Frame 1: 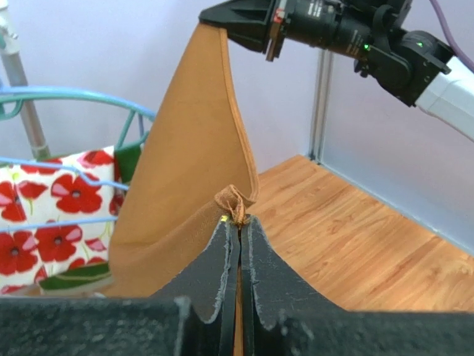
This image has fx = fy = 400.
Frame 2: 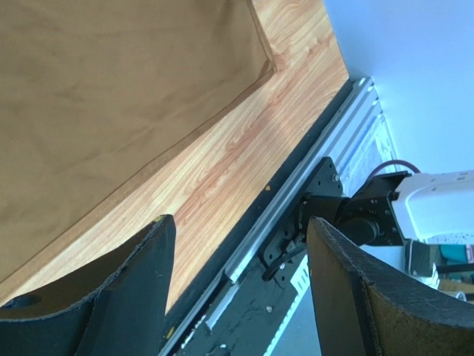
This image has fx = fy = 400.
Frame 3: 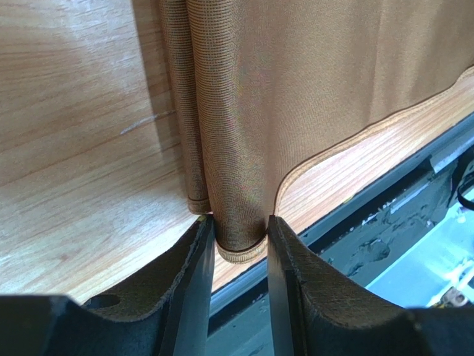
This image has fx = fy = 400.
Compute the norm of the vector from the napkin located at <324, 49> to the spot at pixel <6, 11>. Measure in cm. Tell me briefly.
About 10.8cm.
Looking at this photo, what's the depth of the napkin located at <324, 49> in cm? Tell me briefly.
The depth is 15.3cm.
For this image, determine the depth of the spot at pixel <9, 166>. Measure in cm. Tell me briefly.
Looks like 10.4cm.
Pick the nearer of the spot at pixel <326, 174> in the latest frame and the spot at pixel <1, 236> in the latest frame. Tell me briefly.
That's the spot at pixel <1, 236> in the latest frame.
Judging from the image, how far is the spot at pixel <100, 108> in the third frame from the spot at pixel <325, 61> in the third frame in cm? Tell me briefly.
The distance is about 9.0cm.
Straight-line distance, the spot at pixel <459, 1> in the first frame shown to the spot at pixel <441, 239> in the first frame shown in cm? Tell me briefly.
They're about 50.3cm apart.
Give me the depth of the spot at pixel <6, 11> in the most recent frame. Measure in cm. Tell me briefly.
8.5cm or so.
